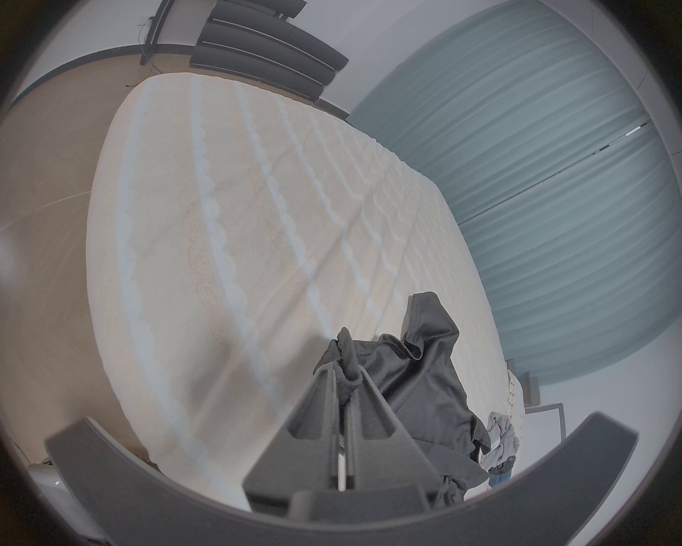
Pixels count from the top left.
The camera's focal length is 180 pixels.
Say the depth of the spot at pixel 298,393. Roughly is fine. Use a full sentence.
The camera is separated from the spot at pixel 298,393 by 14 cm.
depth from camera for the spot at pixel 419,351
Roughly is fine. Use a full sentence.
Relative to the camera, the spot at pixel 419,351 sits at a depth of 24 cm.
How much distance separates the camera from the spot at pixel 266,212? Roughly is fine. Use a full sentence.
The z-distance from the camera to the spot at pixel 266,212 is 18 cm.
